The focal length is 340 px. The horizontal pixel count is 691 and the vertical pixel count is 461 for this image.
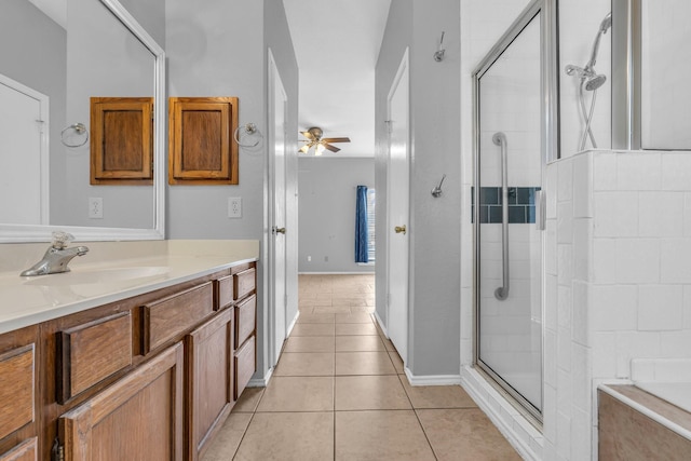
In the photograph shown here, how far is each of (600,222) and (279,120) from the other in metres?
2.04

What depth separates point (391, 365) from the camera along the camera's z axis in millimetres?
2311

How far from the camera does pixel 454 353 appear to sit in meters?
2.02

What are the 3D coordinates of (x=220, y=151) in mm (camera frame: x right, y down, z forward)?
(-698, -441, 1914)

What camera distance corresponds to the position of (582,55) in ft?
4.89

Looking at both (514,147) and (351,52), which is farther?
(351,52)

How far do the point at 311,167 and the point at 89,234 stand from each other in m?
6.29

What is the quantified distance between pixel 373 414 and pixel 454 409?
42 centimetres

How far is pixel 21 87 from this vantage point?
1077mm

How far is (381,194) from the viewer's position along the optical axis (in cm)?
336

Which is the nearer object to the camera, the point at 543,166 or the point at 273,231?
the point at 543,166

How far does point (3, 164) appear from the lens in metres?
1.03

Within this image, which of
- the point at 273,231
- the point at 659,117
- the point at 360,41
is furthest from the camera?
the point at 360,41

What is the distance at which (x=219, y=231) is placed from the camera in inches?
75.6

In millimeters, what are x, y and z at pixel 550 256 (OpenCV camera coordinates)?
(645, 82, 1078)

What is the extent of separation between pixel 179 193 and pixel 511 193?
6.00 ft

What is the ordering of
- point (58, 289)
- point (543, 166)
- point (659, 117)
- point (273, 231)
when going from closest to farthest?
point (58, 289)
point (659, 117)
point (543, 166)
point (273, 231)

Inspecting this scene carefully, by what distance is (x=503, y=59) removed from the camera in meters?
1.82

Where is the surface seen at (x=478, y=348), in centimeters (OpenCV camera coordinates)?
(77, 68, 197)

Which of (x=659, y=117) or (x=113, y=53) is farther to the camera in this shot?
(x=113, y=53)

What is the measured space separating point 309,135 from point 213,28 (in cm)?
359

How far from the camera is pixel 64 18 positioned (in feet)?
4.11

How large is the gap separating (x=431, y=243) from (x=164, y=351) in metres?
1.47
